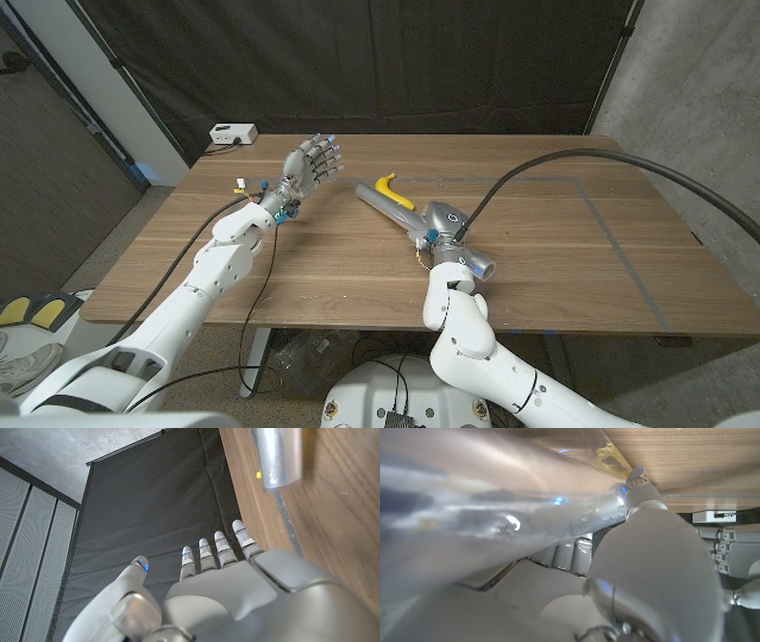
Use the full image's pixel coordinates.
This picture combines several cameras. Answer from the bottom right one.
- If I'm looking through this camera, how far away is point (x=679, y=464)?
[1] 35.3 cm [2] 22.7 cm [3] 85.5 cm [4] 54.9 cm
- 2
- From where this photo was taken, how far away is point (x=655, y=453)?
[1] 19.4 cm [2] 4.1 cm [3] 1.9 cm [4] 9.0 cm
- 1
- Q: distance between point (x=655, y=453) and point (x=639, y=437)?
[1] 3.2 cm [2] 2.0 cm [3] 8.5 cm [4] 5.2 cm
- 4
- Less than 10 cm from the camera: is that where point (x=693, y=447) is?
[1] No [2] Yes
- 1
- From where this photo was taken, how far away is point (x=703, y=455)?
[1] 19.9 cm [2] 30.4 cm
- 1
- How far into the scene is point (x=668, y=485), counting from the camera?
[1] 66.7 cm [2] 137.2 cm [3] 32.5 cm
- 3
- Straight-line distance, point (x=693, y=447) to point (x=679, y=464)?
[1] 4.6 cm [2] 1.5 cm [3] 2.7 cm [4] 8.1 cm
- 1
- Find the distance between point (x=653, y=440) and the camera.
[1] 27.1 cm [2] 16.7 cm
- 2
